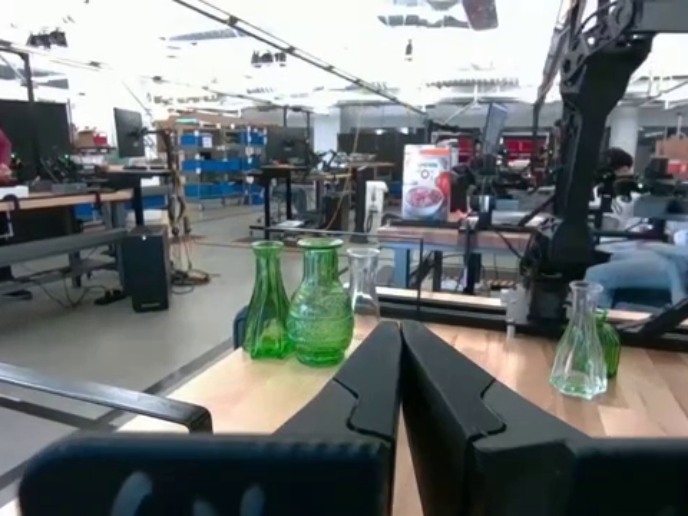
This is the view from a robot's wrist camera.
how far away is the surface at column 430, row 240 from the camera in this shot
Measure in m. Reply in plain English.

Its depth is about 1.86 m.

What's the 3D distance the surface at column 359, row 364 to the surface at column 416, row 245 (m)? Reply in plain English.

approx 1.83 m

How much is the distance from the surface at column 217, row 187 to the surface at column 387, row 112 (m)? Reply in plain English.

Around 2.16 m, point to point.

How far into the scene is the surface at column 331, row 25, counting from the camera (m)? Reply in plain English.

Roughly 4.90 m from the viewpoint.

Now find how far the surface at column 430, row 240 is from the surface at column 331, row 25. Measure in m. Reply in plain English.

Close to 3.89 m.

